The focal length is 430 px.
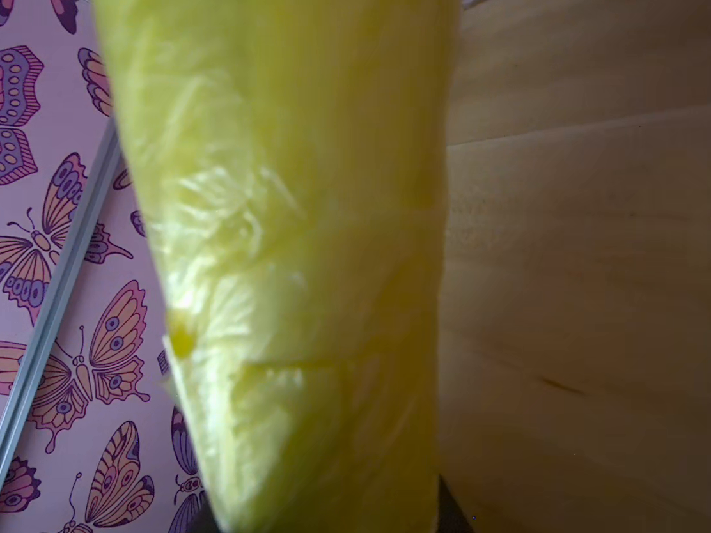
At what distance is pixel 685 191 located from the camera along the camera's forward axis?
91mm

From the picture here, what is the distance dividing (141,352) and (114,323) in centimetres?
6.7

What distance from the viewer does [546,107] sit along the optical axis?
0.397 feet

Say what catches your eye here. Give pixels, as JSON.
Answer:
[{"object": "yellow roll", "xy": [277, 182]}]

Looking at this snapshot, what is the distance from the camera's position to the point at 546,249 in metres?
0.110

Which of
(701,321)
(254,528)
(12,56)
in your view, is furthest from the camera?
(12,56)

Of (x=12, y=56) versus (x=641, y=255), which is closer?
(x=641, y=255)

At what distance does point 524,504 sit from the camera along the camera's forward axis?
9.9cm

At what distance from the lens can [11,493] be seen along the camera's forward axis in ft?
2.109

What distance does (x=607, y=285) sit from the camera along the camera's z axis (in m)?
0.098

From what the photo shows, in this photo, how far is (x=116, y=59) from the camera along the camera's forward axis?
0.162 ft

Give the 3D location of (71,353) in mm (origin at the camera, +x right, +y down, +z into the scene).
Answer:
(-451, 126, 662)

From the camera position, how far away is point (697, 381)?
83mm

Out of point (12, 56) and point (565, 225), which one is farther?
point (12, 56)

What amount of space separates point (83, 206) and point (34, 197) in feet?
0.221

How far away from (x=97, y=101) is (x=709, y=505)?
0.770 metres

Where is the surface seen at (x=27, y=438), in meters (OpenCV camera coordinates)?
(-0.505, 0.245, 0.645)

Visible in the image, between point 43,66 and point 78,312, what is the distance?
0.350m
